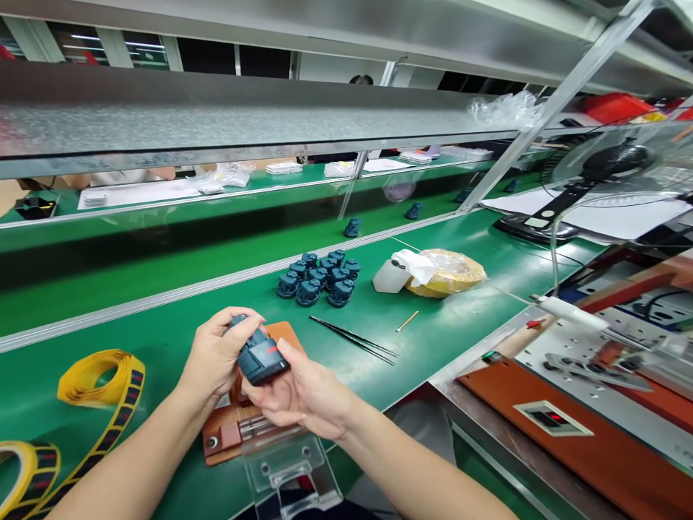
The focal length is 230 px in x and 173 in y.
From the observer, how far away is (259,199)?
4.072ft

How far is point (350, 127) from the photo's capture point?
53.2cm

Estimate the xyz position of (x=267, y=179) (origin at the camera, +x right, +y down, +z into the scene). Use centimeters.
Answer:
(-46.1, -64.3, 127.9)

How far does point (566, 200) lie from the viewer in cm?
95.9

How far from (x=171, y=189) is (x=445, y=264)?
1219 mm

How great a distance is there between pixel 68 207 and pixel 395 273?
4.038ft

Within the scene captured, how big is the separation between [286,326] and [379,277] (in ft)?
0.885

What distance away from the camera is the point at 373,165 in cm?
156.9

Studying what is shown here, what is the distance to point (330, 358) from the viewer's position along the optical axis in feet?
1.369

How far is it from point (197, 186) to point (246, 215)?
379 millimetres

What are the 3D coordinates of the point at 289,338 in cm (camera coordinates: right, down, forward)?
(-10.4, 19.4, 41.5)

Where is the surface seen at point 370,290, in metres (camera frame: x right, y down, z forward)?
(0.052, 0.099, 0.612)

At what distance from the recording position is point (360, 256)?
2.318 feet

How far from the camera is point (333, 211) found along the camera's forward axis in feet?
7.123

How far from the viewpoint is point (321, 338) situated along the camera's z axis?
44.5cm

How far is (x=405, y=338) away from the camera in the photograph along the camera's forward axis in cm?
51.4

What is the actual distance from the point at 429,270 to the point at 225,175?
1107 millimetres
